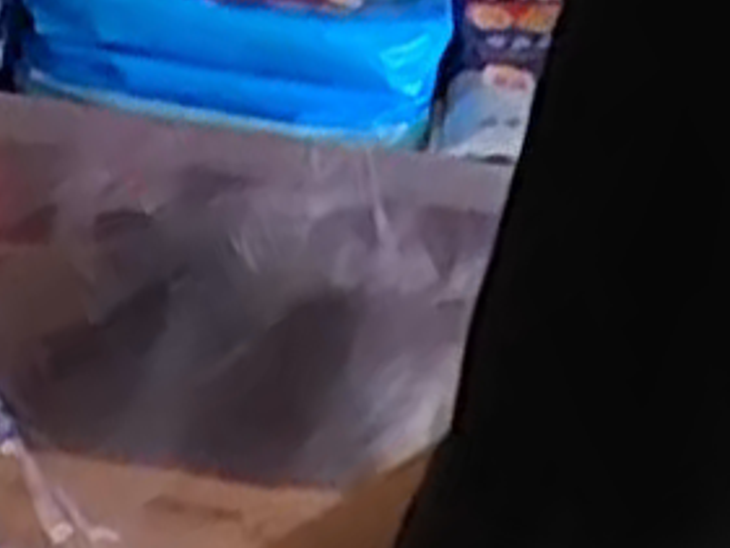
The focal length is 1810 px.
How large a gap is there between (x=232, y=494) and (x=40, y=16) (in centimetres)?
44.0

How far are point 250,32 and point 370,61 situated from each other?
8.3 cm

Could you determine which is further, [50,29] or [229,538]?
[229,538]

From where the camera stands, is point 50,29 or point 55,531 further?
point 55,531

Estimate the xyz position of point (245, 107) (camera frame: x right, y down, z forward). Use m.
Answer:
(-0.079, -0.111, 1.203)

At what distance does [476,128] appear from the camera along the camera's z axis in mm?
1219

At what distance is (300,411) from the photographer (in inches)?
53.80

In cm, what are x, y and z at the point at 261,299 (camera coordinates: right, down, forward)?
(-7.4, 1.8, 128.5)

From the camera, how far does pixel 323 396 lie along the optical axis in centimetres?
137.4

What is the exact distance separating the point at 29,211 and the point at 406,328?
0.39 m

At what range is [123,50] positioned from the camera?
118.9cm

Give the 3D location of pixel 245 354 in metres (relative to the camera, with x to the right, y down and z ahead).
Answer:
(-0.085, 0.057, 1.294)

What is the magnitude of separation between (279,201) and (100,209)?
0.54 m

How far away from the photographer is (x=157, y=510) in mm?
1416

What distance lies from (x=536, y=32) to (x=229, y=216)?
0.28 metres

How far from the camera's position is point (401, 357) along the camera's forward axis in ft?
4.92

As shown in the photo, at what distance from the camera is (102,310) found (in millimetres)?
1292

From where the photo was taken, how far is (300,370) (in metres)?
1.34

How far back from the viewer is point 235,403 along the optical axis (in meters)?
1.31

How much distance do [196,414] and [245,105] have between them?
9.37 inches

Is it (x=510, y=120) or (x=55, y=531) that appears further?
(x=55, y=531)
